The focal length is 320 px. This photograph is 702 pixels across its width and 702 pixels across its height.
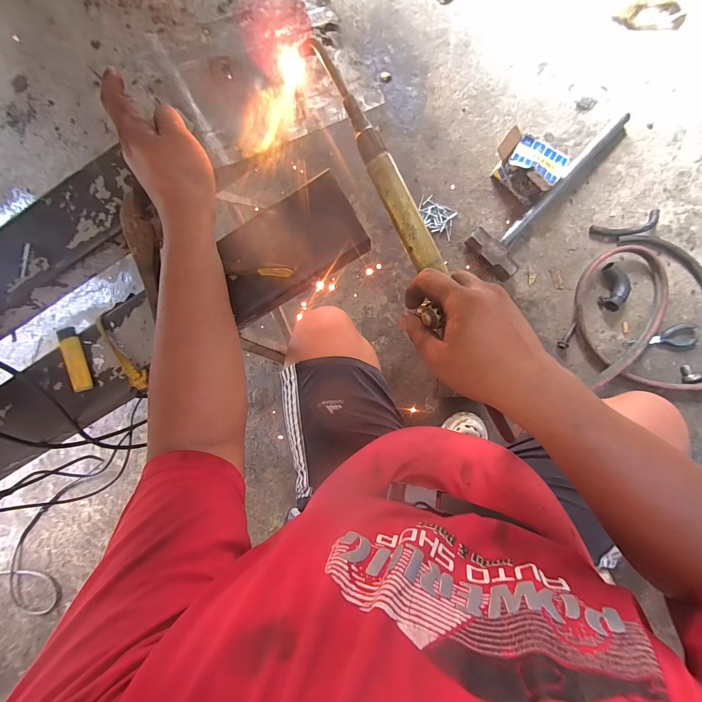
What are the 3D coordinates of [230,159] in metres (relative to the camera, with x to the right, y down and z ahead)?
(-0.136, -0.216, 0.363)

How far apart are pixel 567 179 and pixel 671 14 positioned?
1.469ft

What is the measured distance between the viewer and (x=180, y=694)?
0.16m

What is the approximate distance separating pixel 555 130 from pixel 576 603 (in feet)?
3.32

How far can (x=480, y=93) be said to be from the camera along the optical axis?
824 mm

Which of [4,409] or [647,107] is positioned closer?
[4,409]

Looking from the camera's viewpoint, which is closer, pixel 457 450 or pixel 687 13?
pixel 457 450

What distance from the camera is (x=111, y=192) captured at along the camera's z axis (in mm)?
410

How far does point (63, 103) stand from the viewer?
38.74 inches

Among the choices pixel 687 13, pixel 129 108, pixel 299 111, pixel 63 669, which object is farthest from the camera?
pixel 687 13

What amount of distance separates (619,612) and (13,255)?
69.9 cm

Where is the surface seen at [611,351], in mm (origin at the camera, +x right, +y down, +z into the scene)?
(671, 1, 829)

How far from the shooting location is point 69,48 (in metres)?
0.96

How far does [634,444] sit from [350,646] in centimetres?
24.8

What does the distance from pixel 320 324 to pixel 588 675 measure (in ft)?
1.55

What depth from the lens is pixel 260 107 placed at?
37.8 cm

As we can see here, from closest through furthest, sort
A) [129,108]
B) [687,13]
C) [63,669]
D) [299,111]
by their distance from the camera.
[63,669] → [129,108] → [299,111] → [687,13]

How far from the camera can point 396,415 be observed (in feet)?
1.89

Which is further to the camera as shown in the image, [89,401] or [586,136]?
[586,136]

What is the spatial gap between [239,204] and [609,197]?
91.0cm

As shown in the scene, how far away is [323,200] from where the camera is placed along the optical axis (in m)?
0.38

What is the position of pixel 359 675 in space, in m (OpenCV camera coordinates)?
(0.004, 0.171, 0.169)

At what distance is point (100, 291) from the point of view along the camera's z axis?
0.96m
